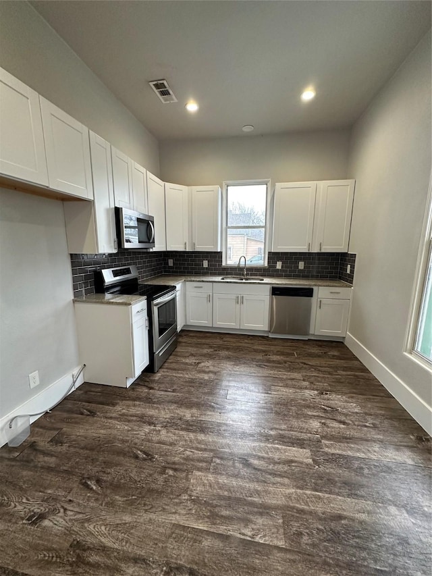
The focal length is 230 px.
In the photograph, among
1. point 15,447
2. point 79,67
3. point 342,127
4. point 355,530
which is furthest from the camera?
point 342,127

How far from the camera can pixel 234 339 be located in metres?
3.62

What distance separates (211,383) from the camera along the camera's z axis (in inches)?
96.4

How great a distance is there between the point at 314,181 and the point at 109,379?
3830 millimetres

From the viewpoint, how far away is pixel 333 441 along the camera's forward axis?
1.72 m

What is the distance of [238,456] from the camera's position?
1592 millimetres

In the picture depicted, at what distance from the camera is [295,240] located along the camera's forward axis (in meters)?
3.65

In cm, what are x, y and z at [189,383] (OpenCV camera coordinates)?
(-29, 103, 244)

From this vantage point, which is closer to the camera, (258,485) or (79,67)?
(258,485)

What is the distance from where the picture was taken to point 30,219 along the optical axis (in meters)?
1.81

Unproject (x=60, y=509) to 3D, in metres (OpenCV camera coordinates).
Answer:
(-0.87, 1.23, 1.26)

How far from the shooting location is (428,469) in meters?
1.51

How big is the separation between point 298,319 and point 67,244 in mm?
3166

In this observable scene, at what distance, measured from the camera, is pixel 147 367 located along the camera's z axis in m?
2.72

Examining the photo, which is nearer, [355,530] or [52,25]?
[355,530]

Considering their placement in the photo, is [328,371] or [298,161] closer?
[328,371]

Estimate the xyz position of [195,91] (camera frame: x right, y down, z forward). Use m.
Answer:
(-0.25, -2.35, 2.71)

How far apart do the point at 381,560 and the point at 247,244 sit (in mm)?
3721

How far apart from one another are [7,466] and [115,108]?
144 inches

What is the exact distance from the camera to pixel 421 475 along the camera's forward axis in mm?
1472

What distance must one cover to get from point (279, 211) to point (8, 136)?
3.21m

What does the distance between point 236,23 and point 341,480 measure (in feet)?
11.5

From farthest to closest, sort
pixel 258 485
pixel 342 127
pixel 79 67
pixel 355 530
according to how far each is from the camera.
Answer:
pixel 342 127
pixel 79 67
pixel 258 485
pixel 355 530
